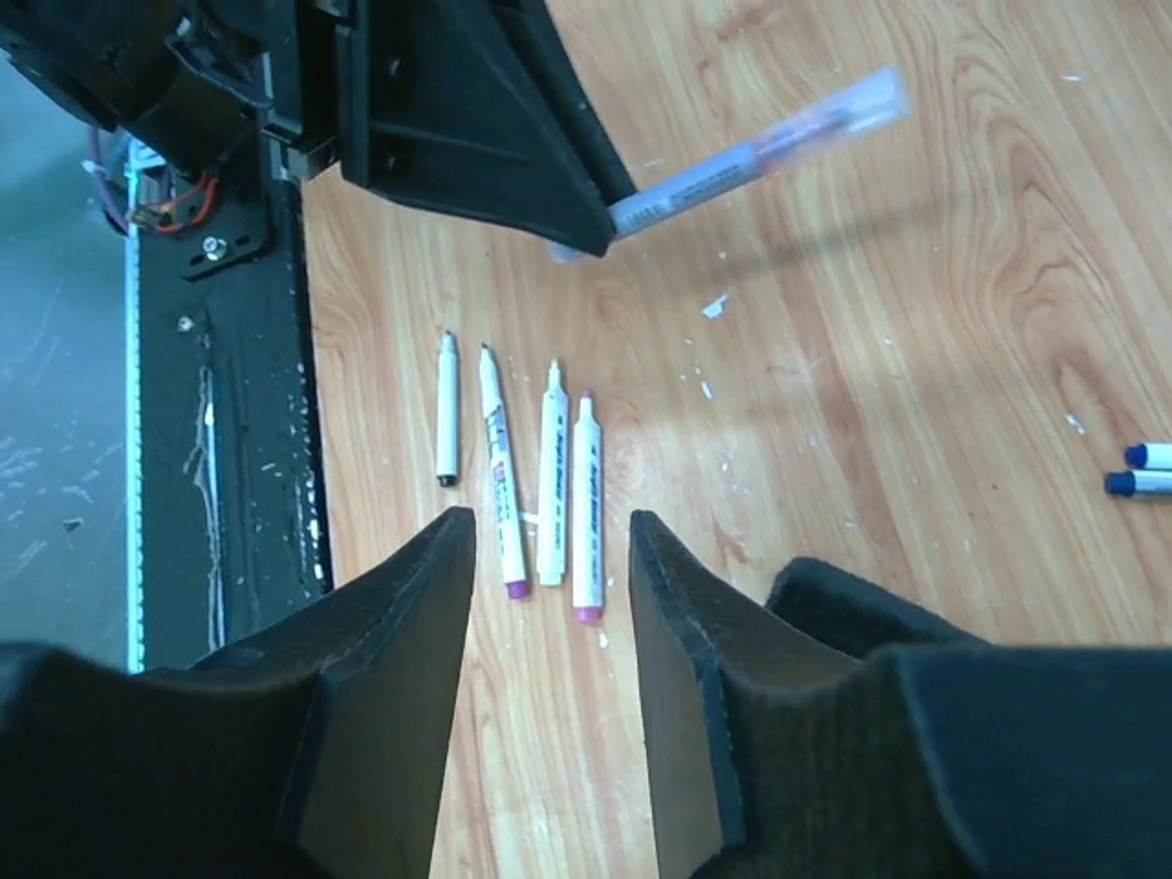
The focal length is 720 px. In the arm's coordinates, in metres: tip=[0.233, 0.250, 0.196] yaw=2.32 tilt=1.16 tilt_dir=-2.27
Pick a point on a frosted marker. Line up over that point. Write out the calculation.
Frosted marker: pixel (555, 403)
Where the gripper would land: (676, 587)
Error right in the picture ≈ -0.055 m
Error up in the picture ≈ 0.089 m
Picture right, in the arm's axes = (cos(yaw), sin(yaw)) = (cos(2.32), sin(2.32)) = (-0.681, 0.732)
Picture up, in the arm's axes = (-sin(yaw), cos(yaw)) = (-0.732, -0.681)
Move = error right × picture right + error up × picture up = -0.055 × (-0.681, 0.732) + 0.089 × (-0.732, -0.681) = (-0.028, -0.101) m
Goal = tip + move = (0.233, 0.250) + (-0.028, -0.101) = (0.205, 0.149) m
Length of the move = √((-0.028)² + (-0.101)²) = 0.105 m
Lined up before the move (within 0.02 m)? 0.105 ≥ 0.02, so no
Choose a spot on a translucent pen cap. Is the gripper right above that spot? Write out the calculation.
Translucent pen cap: pixel (868, 105)
Where the gripper would land: (676, 587)
Error right in the picture ≈ 0.075 m
Error up in the picture ≈ 0.105 m
Picture right, in the arm's axes = (cos(yaw), sin(yaw)) = (cos(2.32), sin(2.32)) = (-0.681, 0.732)
Picture up, in the arm's axes = (-sin(yaw), cos(yaw)) = (-0.732, -0.681)
Move = error right × picture right + error up × picture up = 0.075 × (-0.681, 0.732) + 0.105 × (-0.732, -0.681) = (-0.128, -0.017) m
Goal = tip + move = (0.233, 0.250) + (-0.128, -0.017) = (0.105, 0.233) m
Length of the move = √((-0.128)² + (-0.017)²) = 0.129 m
Lined up (within 0.02 m)? 0.129 ≥ 0.02, so no
